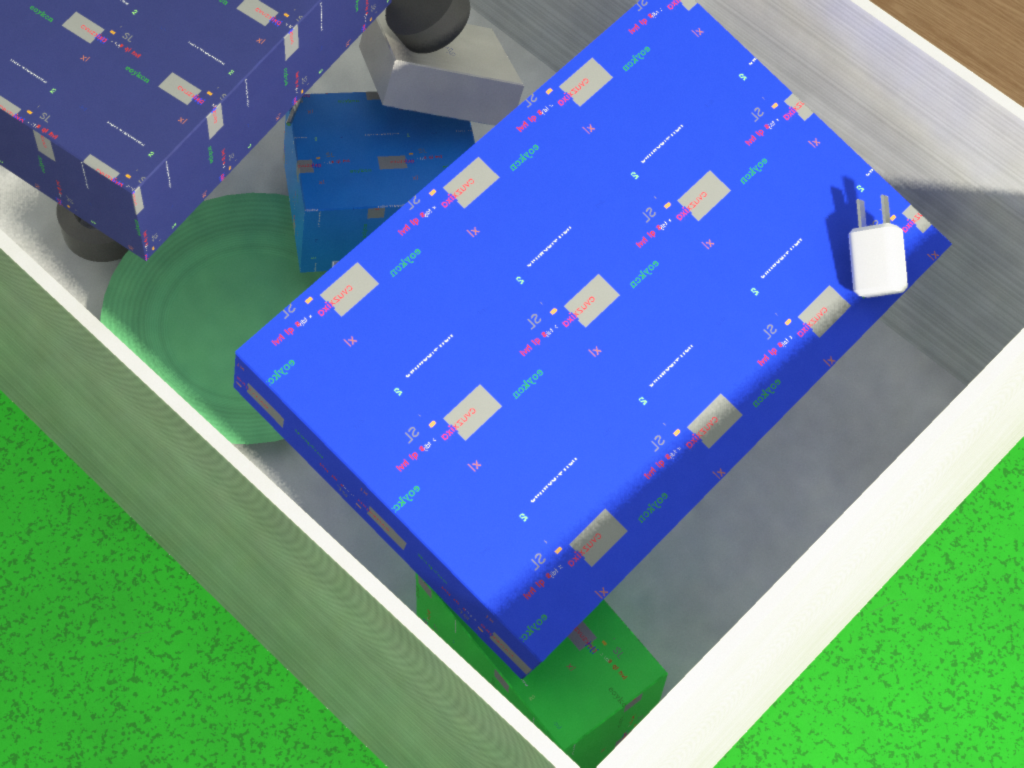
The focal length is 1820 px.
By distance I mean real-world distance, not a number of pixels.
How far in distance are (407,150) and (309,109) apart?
0.206 feet

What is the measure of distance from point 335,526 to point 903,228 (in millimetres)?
343

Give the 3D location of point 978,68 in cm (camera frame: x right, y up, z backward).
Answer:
(57.0, 38.5, -221.9)

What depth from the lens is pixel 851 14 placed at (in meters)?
0.920

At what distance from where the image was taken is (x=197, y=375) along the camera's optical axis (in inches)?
40.84

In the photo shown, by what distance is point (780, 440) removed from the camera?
40.70 inches

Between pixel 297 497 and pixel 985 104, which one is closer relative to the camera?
pixel 985 104

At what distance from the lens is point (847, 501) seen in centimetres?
101.6

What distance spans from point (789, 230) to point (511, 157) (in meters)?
0.144

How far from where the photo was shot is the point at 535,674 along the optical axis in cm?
87.6

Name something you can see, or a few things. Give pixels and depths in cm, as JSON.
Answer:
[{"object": "box", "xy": [443, 74], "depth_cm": 101.7}]

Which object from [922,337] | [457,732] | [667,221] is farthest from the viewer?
[922,337]

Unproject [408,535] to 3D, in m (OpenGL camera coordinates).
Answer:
(-0.048, -0.070, -0.842)

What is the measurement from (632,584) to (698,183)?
8.83 inches

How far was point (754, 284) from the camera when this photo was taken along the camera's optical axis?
900 mm

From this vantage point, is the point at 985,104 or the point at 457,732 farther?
the point at 985,104

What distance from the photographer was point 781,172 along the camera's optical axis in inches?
36.26

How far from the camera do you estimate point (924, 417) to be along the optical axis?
1045 millimetres
